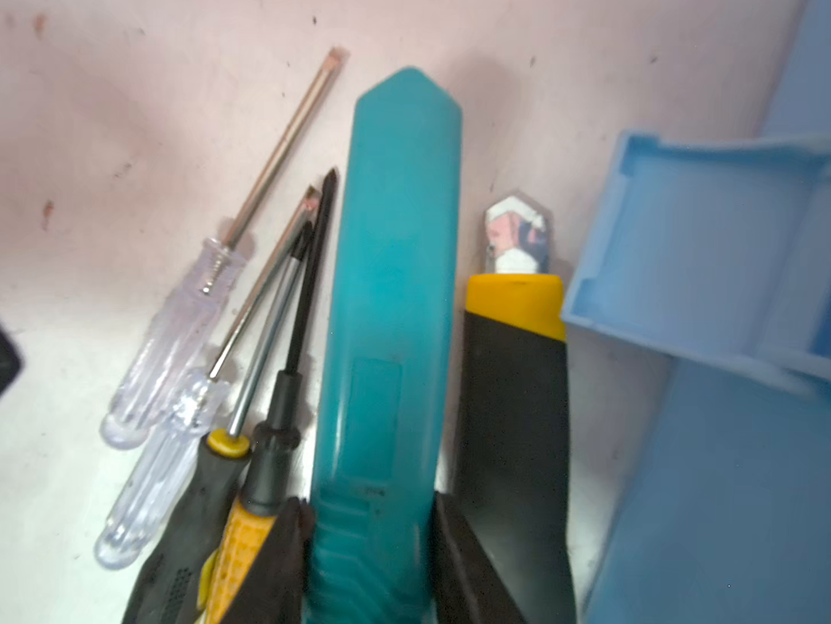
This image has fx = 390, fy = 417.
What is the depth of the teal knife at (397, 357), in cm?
8.5
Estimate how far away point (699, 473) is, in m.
0.10
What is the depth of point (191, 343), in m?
0.13
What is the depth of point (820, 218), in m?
0.08
